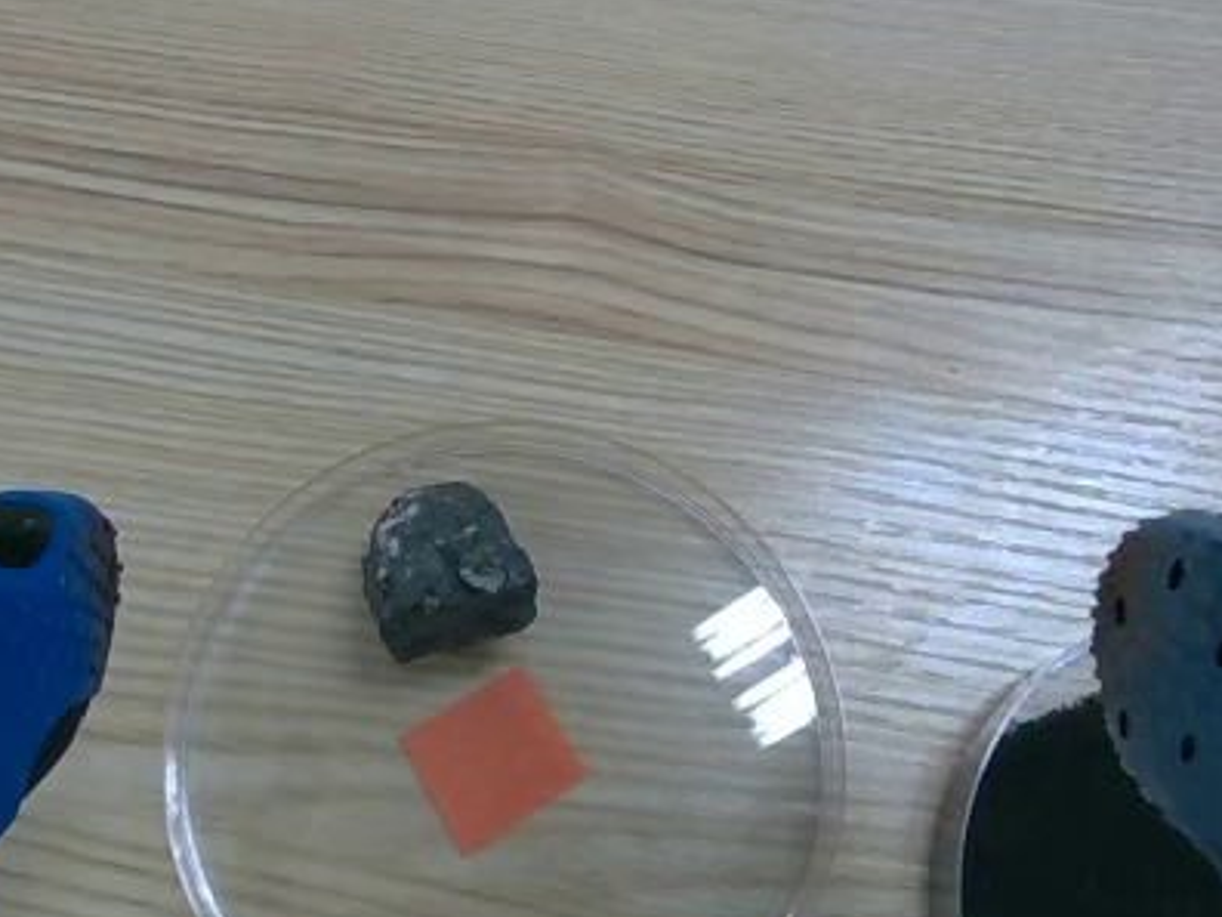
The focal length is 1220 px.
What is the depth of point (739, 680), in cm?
18.1
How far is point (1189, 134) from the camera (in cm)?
20.8
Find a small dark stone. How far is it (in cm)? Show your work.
Position in the image: (448, 582)
Opposite edges: (422, 490), (467, 644)
Span in pixels = sqrt((467 - 422)^2 + (644 - 490)^2) = 160 px
Real span ≈ 2.4 cm
Depth = focal length * real span / span in pixels = 1220 * 2.4 / 160 = 18.3 cm
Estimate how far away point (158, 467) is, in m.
0.195
